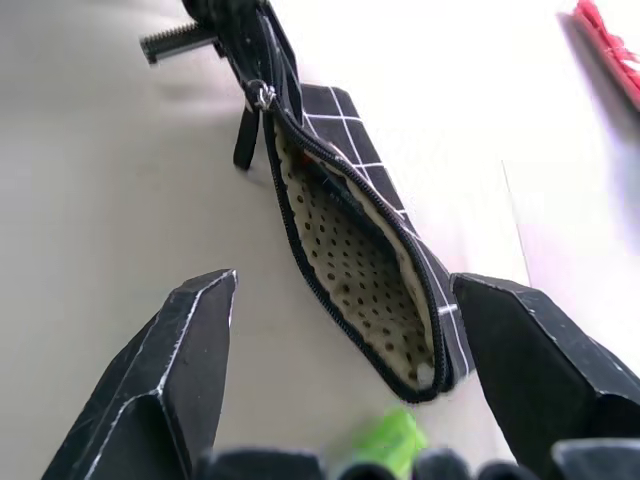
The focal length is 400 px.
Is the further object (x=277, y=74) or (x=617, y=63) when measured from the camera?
(x=617, y=63)

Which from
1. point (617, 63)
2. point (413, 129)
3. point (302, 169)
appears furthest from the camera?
point (617, 63)

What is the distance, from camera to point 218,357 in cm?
8.3

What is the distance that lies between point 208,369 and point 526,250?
0.971 feet

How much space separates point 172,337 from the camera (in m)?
0.07

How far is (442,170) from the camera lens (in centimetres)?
30.8

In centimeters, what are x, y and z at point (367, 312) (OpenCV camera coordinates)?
(2.5, 3.4, 18.7)

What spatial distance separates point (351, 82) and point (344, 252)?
17.1 cm

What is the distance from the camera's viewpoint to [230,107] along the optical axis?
0.26 metres

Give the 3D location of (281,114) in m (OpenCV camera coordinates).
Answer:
(-0.016, -0.062, 0.194)

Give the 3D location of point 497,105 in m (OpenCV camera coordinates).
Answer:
(0.172, -0.126, 0.368)

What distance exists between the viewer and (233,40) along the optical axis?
0.21m

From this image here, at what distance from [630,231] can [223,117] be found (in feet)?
1.22

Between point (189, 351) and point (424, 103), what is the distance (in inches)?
12.55

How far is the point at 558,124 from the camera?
388 mm

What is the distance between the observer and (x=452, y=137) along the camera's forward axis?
328mm

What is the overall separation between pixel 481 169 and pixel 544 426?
291mm

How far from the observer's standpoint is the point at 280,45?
8.44 inches

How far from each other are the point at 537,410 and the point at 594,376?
1.3cm

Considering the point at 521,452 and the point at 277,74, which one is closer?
the point at 521,452

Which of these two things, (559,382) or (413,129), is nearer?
(559,382)

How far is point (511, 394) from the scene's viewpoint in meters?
0.08

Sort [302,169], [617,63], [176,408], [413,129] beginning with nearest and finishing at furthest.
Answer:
[176,408]
[302,169]
[413,129]
[617,63]
